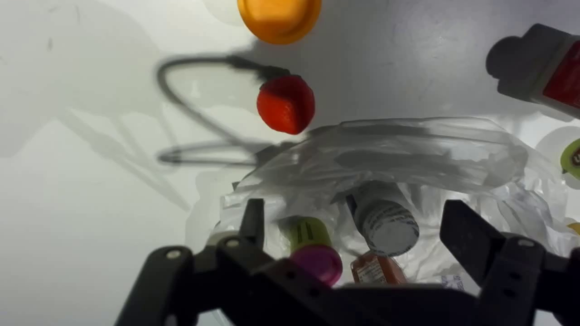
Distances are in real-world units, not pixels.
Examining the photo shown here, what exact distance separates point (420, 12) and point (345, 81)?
75 mm

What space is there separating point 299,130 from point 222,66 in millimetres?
83

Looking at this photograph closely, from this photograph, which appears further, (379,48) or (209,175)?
(209,175)

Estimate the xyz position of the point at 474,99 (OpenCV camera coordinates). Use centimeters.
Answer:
(15.8, -5.7, 28.7)

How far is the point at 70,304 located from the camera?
389 millimetres

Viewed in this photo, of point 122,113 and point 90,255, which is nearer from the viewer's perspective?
point 122,113

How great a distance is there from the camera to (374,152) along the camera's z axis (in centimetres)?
27.7

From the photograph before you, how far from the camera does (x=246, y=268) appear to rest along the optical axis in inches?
3.90

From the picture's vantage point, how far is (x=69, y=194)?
31.7 cm

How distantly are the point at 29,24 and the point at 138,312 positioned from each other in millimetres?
264

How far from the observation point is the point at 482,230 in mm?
127

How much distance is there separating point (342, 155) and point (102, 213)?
24.2 cm

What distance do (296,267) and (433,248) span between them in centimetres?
29.0

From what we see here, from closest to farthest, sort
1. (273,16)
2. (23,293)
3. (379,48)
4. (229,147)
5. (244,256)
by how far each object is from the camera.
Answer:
(244,256) < (273,16) < (379,48) < (229,147) < (23,293)

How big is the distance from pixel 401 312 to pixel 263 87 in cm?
19.7

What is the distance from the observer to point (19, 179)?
30.7cm

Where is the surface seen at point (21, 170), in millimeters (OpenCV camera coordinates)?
(-246, 4, 303)

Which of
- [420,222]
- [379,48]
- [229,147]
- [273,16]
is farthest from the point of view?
[420,222]

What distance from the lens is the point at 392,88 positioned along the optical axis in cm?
28.0

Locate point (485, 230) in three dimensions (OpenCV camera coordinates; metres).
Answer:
(0.074, 0.025, 0.127)

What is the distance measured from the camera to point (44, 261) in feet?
1.17

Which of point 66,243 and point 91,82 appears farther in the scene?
point 66,243

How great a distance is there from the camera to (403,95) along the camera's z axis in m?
0.28
